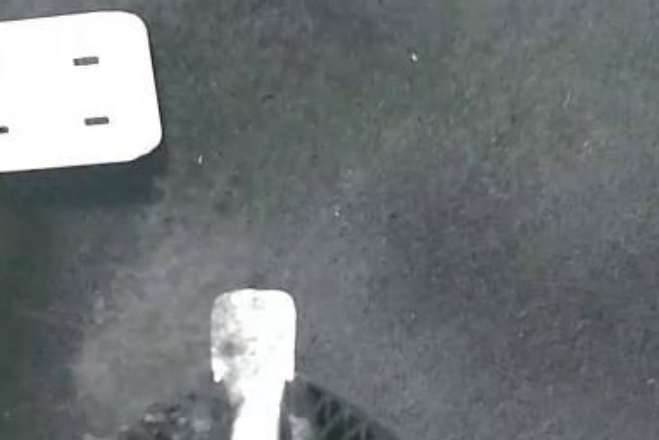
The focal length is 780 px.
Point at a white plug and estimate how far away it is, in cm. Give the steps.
Pixel: (43, 92)
Endpoints: (16, 22), (31, 168)
Apparent size = √((31 - 16)² + (168 - 22)²) = 147 px
Physical size ≈ 3.1 cm
Depth = focal length · physical size / apparent size = 780 · 3.1 / 147 = 16.4 cm
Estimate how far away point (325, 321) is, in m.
0.198
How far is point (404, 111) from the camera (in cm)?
18.1
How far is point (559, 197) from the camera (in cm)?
18.7
